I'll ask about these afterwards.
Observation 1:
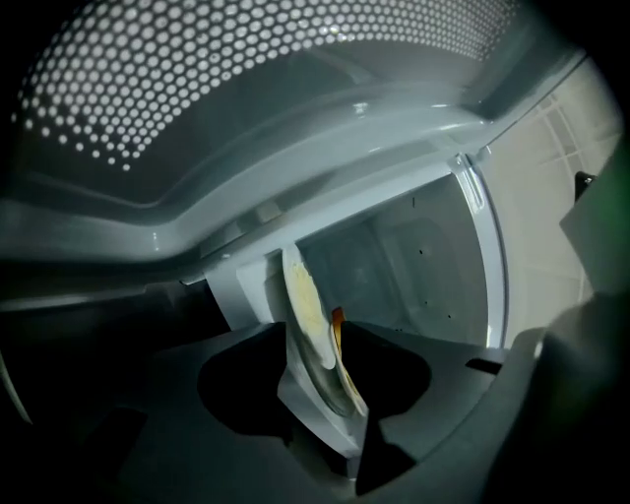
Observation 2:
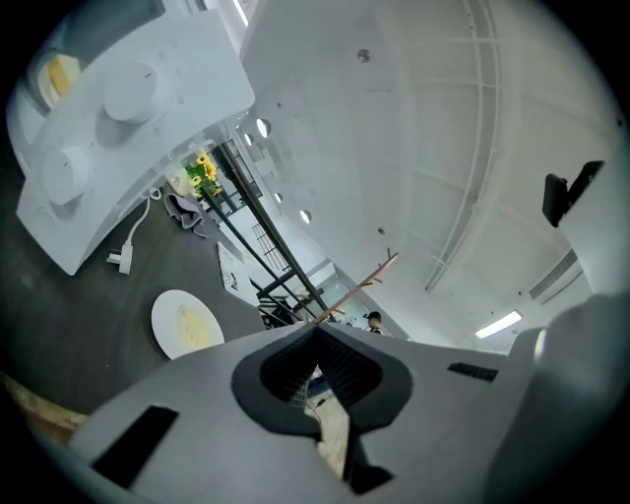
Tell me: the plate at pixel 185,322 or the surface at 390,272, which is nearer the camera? the plate at pixel 185,322
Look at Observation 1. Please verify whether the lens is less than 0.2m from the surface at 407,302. no
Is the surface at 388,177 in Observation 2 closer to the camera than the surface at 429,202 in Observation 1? no
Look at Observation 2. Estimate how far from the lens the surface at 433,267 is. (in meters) 2.973m
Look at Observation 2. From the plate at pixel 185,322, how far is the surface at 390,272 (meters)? 4.541m
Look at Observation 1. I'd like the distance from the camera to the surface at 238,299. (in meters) 0.090m
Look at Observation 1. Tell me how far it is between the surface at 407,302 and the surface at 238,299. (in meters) 0.341m
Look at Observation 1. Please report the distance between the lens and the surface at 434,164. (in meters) 0.073m
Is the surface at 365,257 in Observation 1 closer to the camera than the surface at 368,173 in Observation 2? yes
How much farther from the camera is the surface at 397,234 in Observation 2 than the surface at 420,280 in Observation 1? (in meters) 3.301m
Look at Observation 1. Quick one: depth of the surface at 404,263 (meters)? 0.252m
